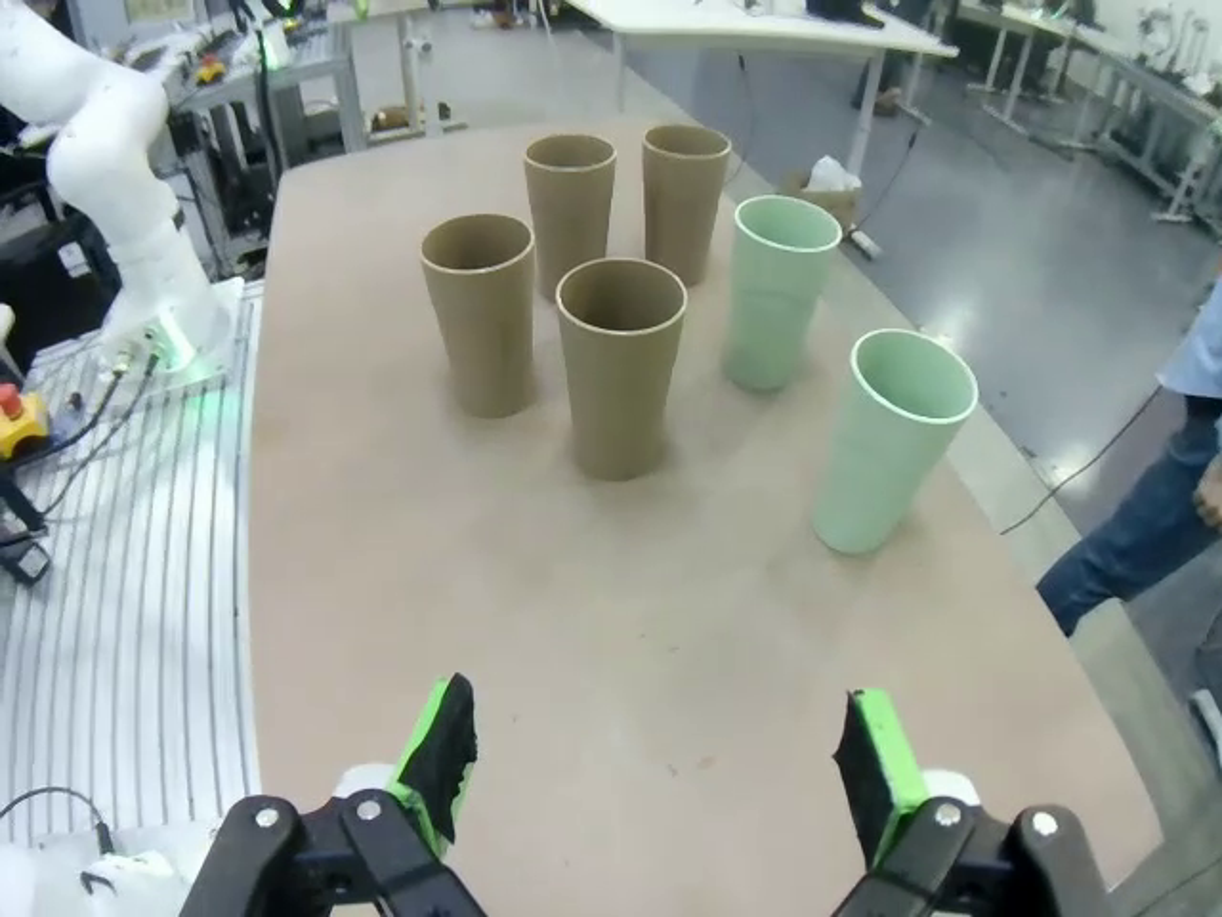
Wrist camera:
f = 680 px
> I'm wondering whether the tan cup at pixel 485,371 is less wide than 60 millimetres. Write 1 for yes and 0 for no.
0
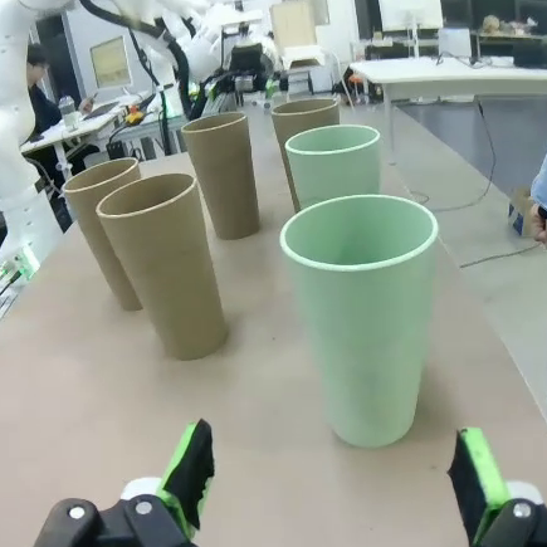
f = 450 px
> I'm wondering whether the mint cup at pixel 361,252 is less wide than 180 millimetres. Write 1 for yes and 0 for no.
1
